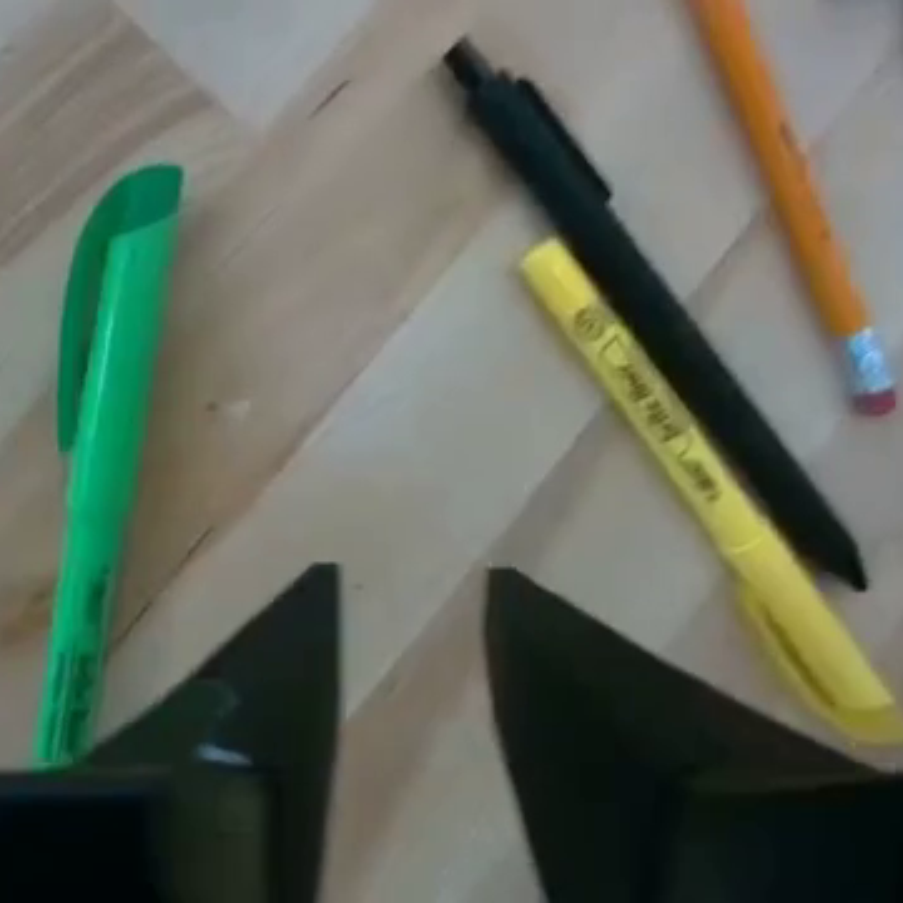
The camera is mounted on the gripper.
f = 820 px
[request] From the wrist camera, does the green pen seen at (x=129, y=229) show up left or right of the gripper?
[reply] left
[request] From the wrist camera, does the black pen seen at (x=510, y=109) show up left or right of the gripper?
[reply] right
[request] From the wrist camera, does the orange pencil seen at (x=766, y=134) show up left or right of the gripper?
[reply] right
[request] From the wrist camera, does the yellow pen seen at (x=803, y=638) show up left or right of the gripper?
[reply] right
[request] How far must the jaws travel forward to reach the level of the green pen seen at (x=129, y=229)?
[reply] 0.052m
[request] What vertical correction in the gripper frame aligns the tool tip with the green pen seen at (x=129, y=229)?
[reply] 0.045m up
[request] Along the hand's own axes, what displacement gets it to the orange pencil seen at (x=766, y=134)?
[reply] 0.080m to the right; 0.062m up; 0.088m forward
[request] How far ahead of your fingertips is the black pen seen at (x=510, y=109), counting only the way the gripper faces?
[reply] 0.076m
